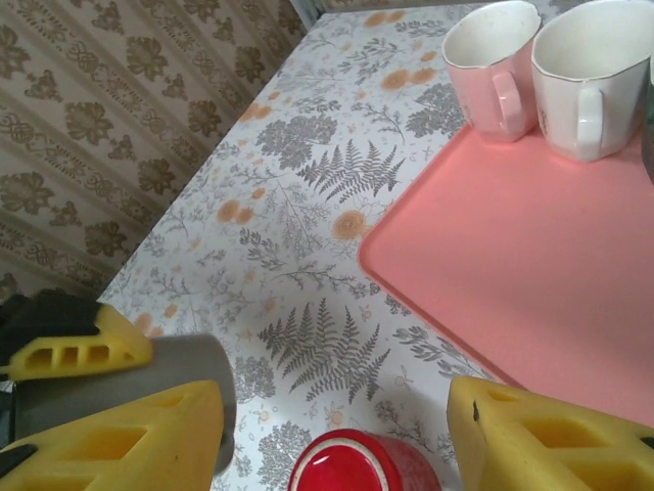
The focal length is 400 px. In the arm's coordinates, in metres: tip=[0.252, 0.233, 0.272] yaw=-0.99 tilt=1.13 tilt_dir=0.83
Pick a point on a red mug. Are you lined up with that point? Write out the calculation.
Red mug: at (358, 465)
Going straight down, the gripper lands at: (501, 485)
Offset right in the image ≈ -0.071 m
Offset up in the image ≈ 0.010 m
Image right, in the arm's axes = (cos(yaw), sin(yaw)) = (cos(-0.99), sin(-0.99)) = (0.549, -0.836)
Image up, in the arm's axes = (-sin(yaw), cos(yaw)) = (0.836, 0.549)
Move = offset right * image right + offset up * image up = -0.071 * (0.549, -0.836) + 0.010 * (0.836, 0.549) = (-0.031, 0.065) m
Target = tip + move = (0.252, 0.233) + (-0.031, 0.065) = (0.221, 0.298) m
Length of the move = sqrt((-0.031)^2 + 0.065^2) = 0.072 m
Lined up (within 0.02 m)? 0.072 >= 0.02, so no
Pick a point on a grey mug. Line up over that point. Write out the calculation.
Grey mug: at (194, 358)
Going straight down, the gripper lands at: (501, 485)
Offset right in the image ≈ -0.134 m
Offset up in the image ≈ 0.060 m
Image right, in the arm's axes = (cos(yaw), sin(yaw)) = (cos(-0.99), sin(-0.99)) = (0.549, -0.836)
Image up, in the arm's axes = (-sin(yaw), cos(yaw)) = (0.836, 0.549)
Move = offset right * image right + offset up * image up = -0.134 * (0.549, -0.836) + 0.060 * (0.836, 0.549) = (-0.023, 0.145) m
Target = tip + move = (0.252, 0.233) + (-0.023, 0.145) = (0.229, 0.378) m
Length of the move = sqrt((-0.023)^2 + 0.145^2) = 0.147 m
Lined up before the move (within 0.02 m)? 0.147 >= 0.02, so no
